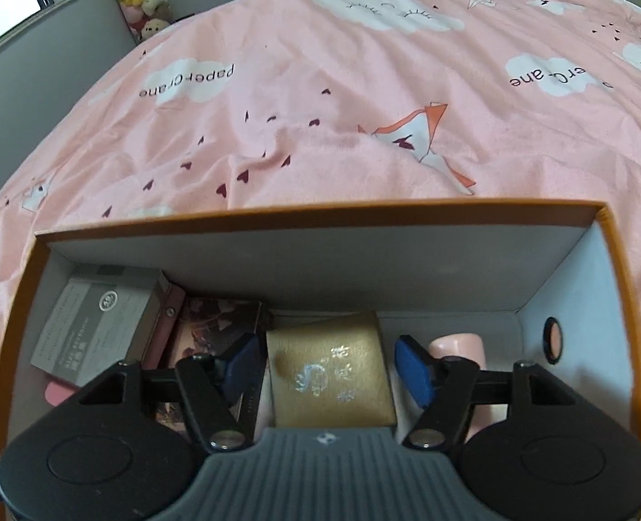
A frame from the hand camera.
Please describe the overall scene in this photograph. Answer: An open container with a pale interior and a brown rim holds several small boxes and other items. A patterned fabric with cloud shapes and small hearts lies behind it. Dark gripper fingers with blue parts extend into view from the bottom of the image.
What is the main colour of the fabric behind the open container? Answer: Light pink.
depth of the gold box at (331, 370)
Use centimetres. Number only. Answer: 15.8
Find the depth of the spot at pixel (194, 314). Use centimetres. Number only. Answer: 19.7
Which is farther away in this picture, the spot at pixel (316, 87) or the spot at pixel (99, 253)? Answer: spot at pixel (316, 87)
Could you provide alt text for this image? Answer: A gripper is positioned over an open container of small items beside a patterned fabric.
